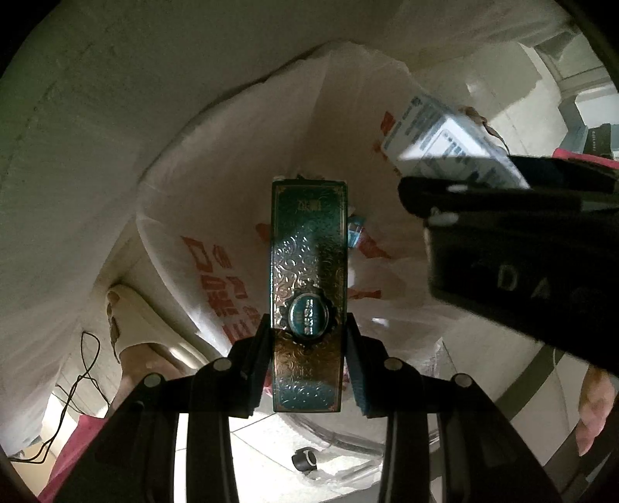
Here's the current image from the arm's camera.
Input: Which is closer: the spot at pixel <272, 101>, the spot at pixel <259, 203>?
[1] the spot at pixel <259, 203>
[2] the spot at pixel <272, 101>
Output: 2
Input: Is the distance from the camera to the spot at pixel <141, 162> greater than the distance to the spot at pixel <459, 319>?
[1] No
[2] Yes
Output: 1
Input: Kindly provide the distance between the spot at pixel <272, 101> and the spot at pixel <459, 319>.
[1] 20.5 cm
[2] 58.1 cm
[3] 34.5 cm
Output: 1
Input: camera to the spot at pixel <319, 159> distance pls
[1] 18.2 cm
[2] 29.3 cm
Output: 2
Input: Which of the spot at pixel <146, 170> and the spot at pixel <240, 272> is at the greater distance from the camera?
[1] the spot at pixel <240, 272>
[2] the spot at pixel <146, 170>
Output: 1
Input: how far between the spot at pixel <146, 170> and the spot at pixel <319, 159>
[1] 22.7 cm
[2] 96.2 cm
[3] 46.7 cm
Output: 1
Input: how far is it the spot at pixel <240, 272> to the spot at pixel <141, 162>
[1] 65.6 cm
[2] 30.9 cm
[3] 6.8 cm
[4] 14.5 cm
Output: 4
